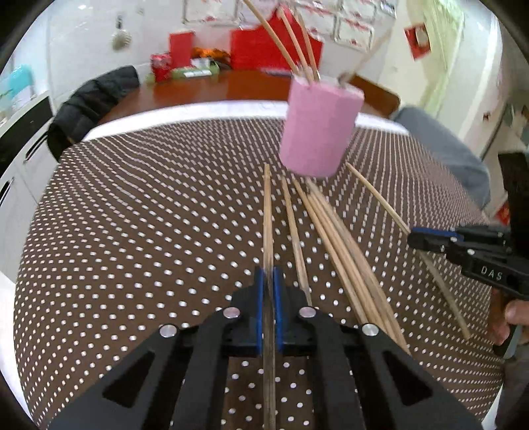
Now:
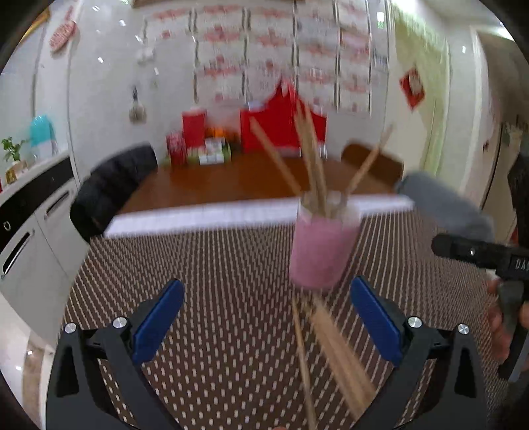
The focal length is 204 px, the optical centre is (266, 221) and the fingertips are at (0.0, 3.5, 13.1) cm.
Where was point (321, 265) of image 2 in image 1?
[317, 139]
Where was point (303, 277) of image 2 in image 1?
[297, 157]
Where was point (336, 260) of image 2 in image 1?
[334, 134]
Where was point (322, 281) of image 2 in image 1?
[317, 164]
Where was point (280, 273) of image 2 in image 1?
[269, 156]
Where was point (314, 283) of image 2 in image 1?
[307, 168]
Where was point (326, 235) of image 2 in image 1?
[323, 98]
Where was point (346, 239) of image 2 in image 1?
[346, 109]
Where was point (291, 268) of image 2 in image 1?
[282, 152]
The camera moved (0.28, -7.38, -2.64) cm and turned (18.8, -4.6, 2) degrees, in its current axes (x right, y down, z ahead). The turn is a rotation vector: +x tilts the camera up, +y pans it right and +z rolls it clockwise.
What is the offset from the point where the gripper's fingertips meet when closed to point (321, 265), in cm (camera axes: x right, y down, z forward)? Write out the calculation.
Same point in image 1: (317, 139)
Lens distortion: too large to triangulate
Depth by eye ≈ 23.6 cm
Right of the camera ≈ 6.7 cm
Down from the camera ≈ 5.3 cm
Offset = (right, down, depth) − fingertips = (6.7, 5.3, 23.6) − (0.0, 3.5, 13.1) = (6.7, 1.8, 10.5) cm
Is that point where the fingertips would close? no
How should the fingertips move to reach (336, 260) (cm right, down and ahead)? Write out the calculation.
Same point in image 1: (334, 134)
Lens distortion: too large to triangulate
Depth by eye ≈ 23.2 cm
Right of the camera ≈ 8.5 cm
Down from the camera ≈ 4.7 cm
Offset = (right, down, depth) − fingertips = (8.5, 4.7, 23.2) − (0.0, 3.5, 13.1) = (8.5, 1.2, 10.1) cm
Is that point where the fingertips would close? no
